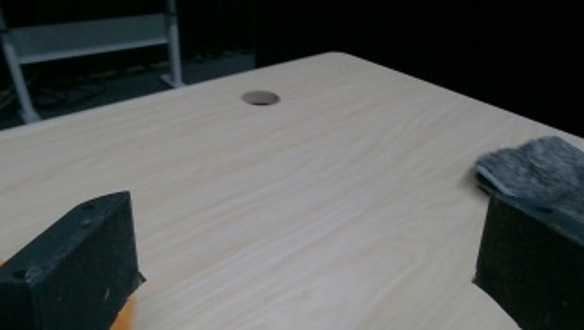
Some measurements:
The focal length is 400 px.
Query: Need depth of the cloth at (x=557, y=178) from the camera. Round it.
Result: 14 inches from the camera.
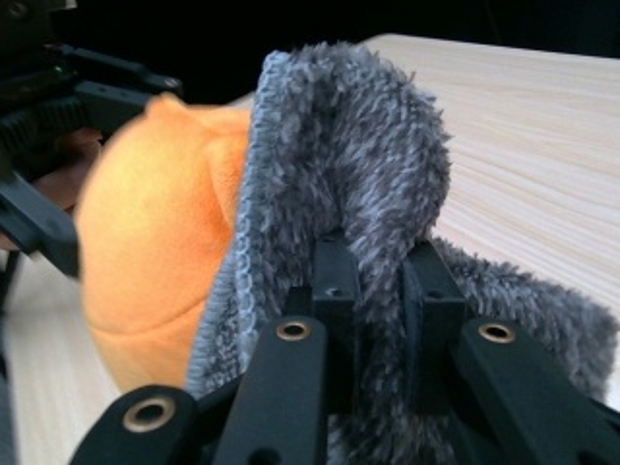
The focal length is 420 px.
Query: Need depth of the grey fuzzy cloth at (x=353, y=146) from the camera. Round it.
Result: 4 inches from the camera.
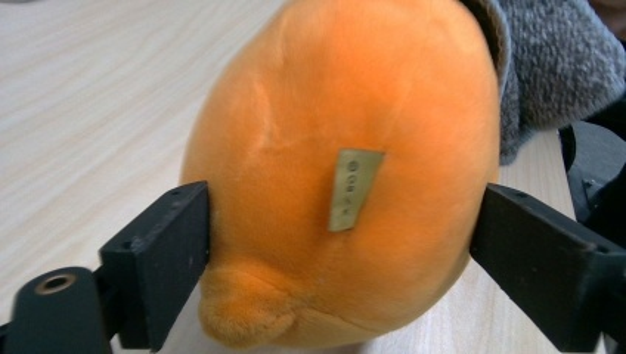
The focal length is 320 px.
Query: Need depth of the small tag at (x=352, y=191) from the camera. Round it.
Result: 3 inches from the camera.
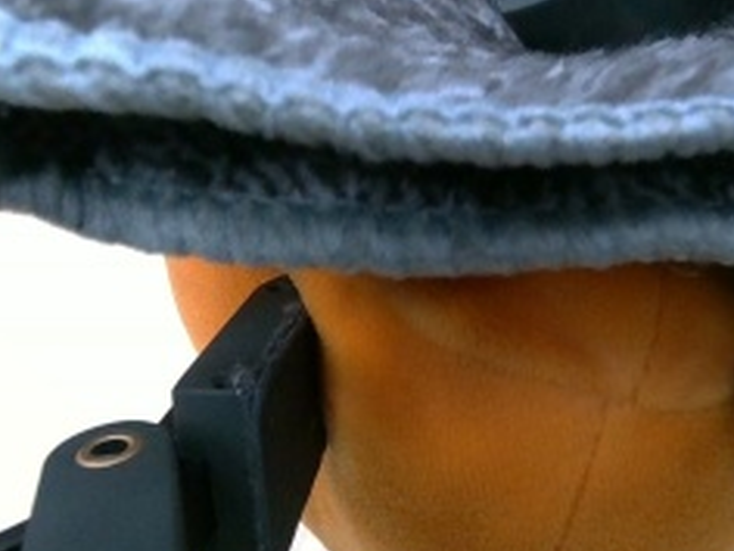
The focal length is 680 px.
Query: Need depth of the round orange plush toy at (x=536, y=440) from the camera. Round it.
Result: 3 inches from the camera.
